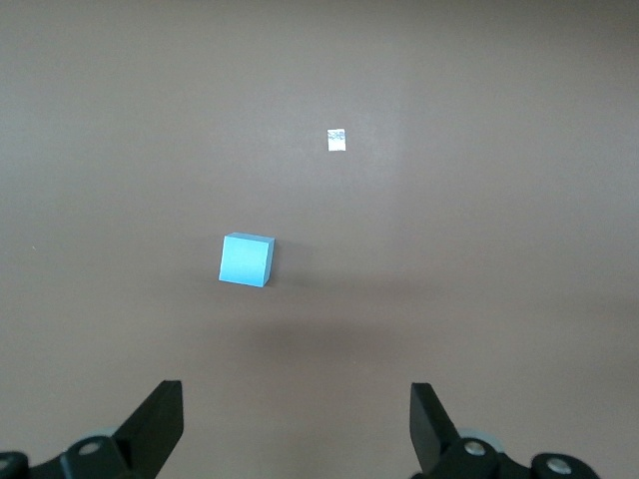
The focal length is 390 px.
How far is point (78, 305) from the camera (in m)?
0.58
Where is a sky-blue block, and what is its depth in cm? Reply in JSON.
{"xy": [247, 253], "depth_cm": 51.5}
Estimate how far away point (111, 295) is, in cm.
58.1
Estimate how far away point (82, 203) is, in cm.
56.1
